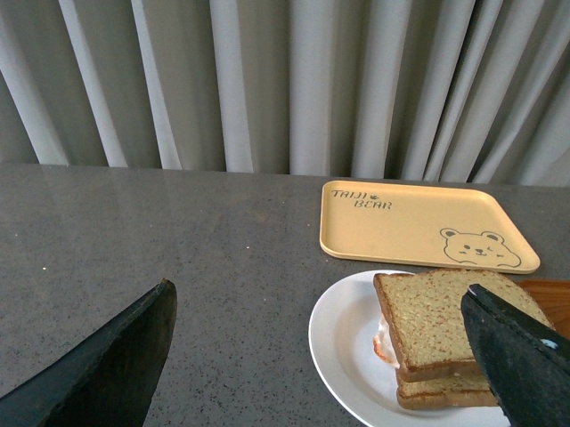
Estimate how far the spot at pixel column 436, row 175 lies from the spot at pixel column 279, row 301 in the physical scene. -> 18.0 in
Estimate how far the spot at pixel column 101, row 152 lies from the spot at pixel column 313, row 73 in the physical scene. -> 19.4 in
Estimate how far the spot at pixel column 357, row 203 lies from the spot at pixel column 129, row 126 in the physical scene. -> 18.7 in
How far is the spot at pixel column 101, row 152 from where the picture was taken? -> 30.4 in
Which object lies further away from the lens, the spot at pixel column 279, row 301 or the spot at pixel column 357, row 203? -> the spot at pixel column 357, row 203
